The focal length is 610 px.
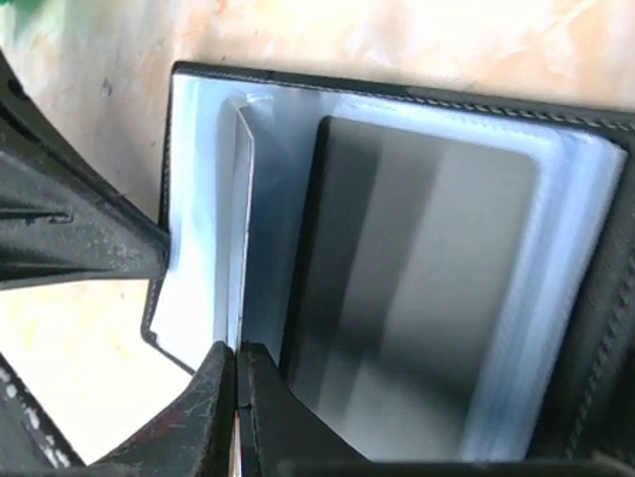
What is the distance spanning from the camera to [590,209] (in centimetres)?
11.9

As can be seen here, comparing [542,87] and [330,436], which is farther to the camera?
[542,87]

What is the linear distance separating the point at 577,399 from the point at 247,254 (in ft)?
0.279

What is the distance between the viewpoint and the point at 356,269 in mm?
153

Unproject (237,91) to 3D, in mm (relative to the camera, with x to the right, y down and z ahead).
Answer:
(-24, -44, 184)

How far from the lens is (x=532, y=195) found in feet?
0.409

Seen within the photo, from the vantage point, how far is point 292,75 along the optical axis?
0.589ft

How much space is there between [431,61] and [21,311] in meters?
0.269

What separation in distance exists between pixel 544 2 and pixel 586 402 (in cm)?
8.1

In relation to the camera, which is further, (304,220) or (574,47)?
(304,220)

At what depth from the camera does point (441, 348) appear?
136 millimetres

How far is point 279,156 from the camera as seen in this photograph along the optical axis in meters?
0.162

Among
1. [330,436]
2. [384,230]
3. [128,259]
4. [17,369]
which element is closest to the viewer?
[330,436]

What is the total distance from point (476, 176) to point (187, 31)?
132 millimetres

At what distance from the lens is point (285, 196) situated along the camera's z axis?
6.44 inches

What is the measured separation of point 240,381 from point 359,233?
52 millimetres

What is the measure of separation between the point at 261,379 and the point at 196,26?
14.7 centimetres

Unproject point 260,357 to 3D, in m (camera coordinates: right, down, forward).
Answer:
(-0.012, 0.025, 0.127)

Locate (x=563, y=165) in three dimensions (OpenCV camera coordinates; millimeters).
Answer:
(46, -14, 121)

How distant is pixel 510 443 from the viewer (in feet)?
0.412

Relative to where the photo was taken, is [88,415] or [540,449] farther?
[88,415]

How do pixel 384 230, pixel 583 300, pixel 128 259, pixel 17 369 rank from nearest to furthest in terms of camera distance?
pixel 583 300 < pixel 384 230 < pixel 128 259 < pixel 17 369

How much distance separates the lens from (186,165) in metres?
0.203
